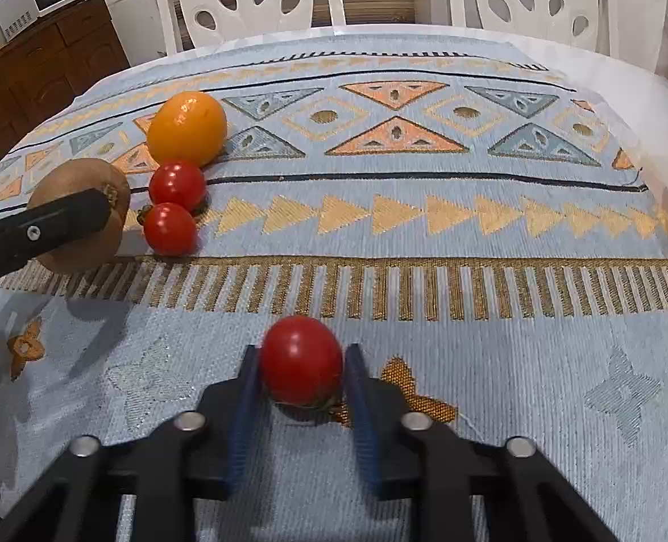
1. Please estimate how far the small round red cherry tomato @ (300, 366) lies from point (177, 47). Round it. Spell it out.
twenty-nine inches
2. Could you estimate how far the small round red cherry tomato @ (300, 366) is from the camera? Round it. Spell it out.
four inches
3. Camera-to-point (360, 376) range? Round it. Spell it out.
four inches
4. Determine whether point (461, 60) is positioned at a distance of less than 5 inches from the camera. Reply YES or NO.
NO
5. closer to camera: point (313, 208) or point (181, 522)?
point (181, 522)
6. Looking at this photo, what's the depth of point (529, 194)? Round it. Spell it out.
seven inches
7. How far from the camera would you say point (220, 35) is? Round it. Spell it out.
twenty-two inches
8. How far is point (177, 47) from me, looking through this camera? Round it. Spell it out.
twenty-two inches
